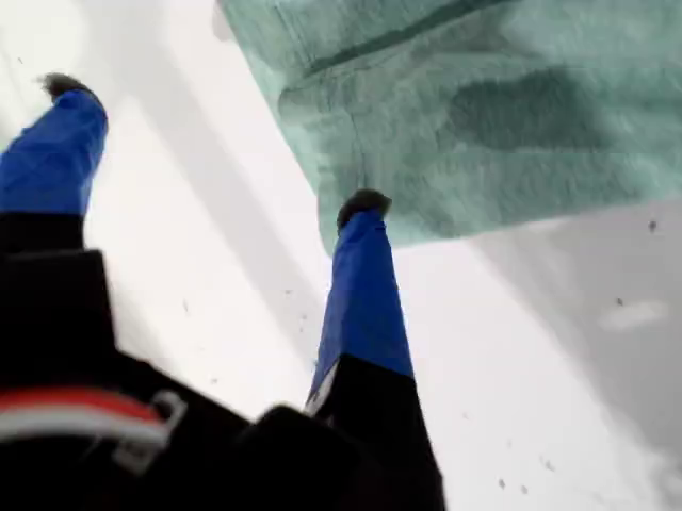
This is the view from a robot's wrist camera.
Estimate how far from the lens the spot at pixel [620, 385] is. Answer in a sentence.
In camera coordinates, the spot at pixel [620, 385] has a depth of 8.0 inches.
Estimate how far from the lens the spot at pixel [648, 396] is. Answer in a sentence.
In camera coordinates, the spot at pixel [648, 396] has a depth of 7.9 inches.
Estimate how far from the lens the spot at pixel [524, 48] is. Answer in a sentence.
In camera coordinates, the spot at pixel [524, 48] has a depth of 6.0 inches.
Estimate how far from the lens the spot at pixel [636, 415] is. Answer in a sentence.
In camera coordinates, the spot at pixel [636, 415] has a depth of 8.1 inches.
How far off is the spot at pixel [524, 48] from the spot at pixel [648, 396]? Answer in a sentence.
The spot at pixel [524, 48] lies at a distance from the spot at pixel [648, 396] of about 5.5 inches.
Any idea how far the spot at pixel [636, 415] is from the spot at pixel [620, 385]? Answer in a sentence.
Measured in 3D, the distance from the spot at pixel [636, 415] to the spot at pixel [620, 385] is 0.6 inches.
